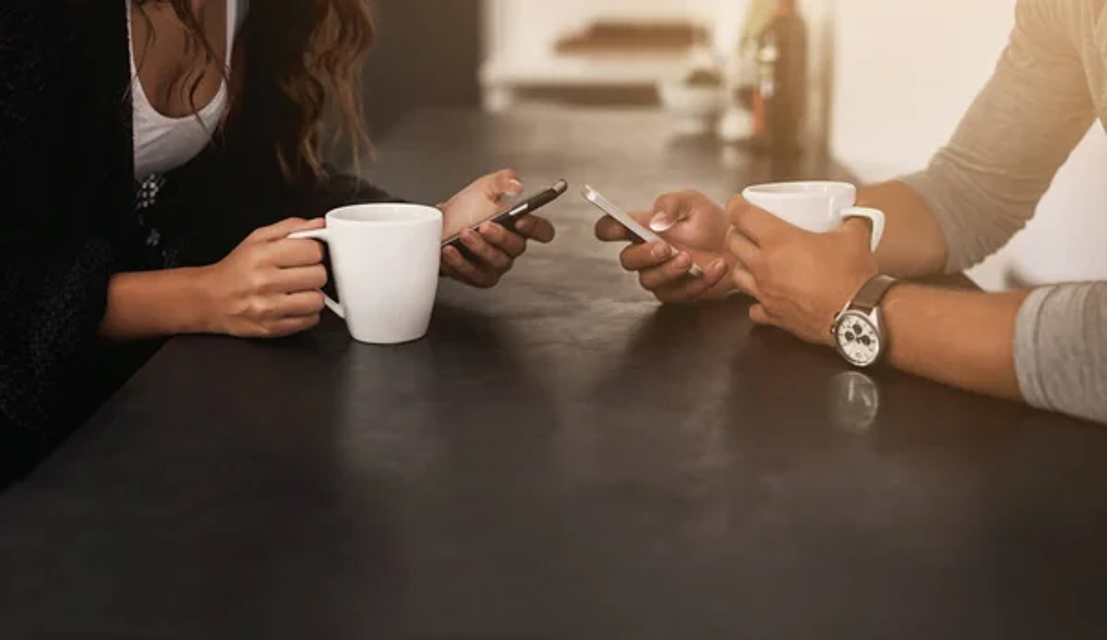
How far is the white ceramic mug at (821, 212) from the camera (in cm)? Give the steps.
Opposite edges: (744, 188), (883, 232)
Physical size ≈ 12.1 cm
Apparent size = √((883 - 744)² + (232 - 188)²) = 146 px
Focal length ≈ 1170 px
Depth = focal length × physical size / apparent size = 1170 × 12.1 / 146 = 97.0 cm
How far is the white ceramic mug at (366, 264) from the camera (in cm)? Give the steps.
Opposite edges: (290, 236), (441, 235)
Physical size ≈ 11.9 cm
Apparent size = √((441 - 290)² + (236 - 235)²) = 151 px
Depth = focal length × physical size / apparent size = 1170 × 11.9 / 151 = 92.2 cm
